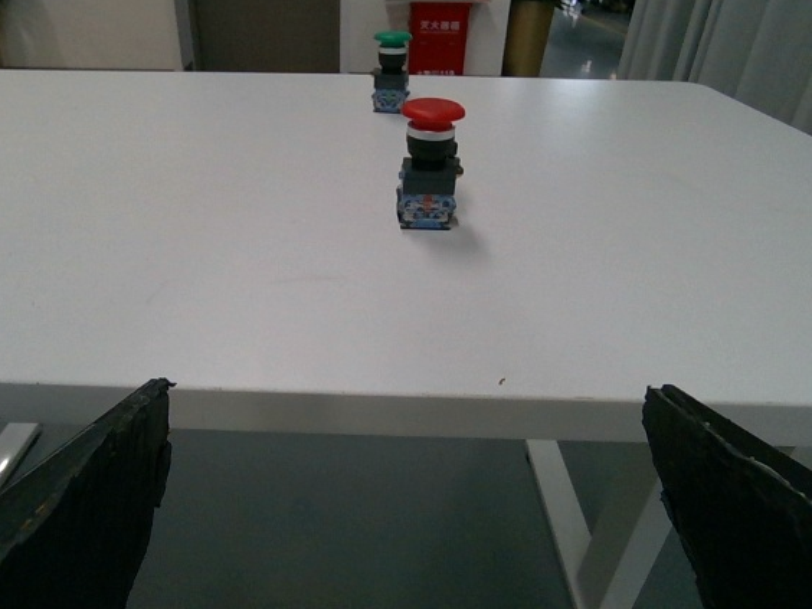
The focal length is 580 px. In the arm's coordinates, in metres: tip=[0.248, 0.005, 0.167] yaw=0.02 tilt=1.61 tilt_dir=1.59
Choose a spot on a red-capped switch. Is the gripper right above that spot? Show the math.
Red-capped switch: at (431, 161)
Where the gripper would land: below the image
Gap right in the image ~ 0.040 m
Gap up in the image ~ 0.260 m
Image right, in the arm's axes = (cos(yaw), sin(yaw)) = (cos(0.02), sin(0.02)) = (1.000, 0.020)
Image up, in the arm's axes = (-sin(yaw), cos(yaw)) = (-0.020, 1.000)
Move = gap right * image right + gap up * image up = 0.040 * (1.000, 0.020) + 0.260 * (-0.020, 1.000) = (0.035, 0.261) m
Goal = tip + move = (0.248, 0.005) + (0.035, 0.261) = (0.283, 0.266) m
Distance to move = sqrt(0.035**2 + 0.261**2) = 0.263 m
Lined up (within 0.02 m)? 0.263 >= 0.02, so no
